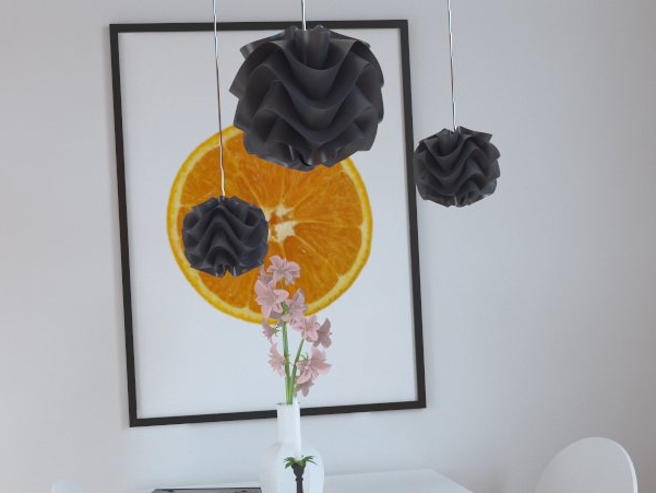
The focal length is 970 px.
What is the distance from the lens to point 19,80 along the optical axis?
2.48 metres

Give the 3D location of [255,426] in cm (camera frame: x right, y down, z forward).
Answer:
(-19, 48, 255)

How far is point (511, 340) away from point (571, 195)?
0.44m

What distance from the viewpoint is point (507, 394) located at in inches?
106

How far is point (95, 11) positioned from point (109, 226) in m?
0.56

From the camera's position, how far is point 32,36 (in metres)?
2.50

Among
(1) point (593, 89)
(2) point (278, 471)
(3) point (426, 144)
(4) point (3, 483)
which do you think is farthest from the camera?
(1) point (593, 89)

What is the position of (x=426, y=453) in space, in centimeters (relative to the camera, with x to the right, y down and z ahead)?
(27, 56, 264)

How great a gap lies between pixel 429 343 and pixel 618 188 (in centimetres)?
69

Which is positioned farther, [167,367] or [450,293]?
[450,293]

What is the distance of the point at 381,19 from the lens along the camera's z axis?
2685mm

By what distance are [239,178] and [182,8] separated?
47 cm

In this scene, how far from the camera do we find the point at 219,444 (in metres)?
2.53

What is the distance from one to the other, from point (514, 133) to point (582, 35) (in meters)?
0.34

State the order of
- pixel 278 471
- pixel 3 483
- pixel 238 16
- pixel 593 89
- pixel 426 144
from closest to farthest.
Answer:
pixel 426 144 → pixel 278 471 → pixel 3 483 → pixel 238 16 → pixel 593 89

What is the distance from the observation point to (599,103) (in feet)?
9.17

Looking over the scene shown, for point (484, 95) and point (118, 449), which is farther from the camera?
point (484, 95)

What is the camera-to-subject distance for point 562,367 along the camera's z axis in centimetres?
273

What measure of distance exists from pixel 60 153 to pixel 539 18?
137cm

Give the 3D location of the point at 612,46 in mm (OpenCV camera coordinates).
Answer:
(792, -555, 2813)

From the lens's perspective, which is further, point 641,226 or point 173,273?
point 641,226

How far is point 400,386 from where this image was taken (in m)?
2.63

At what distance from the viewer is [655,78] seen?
9.29ft
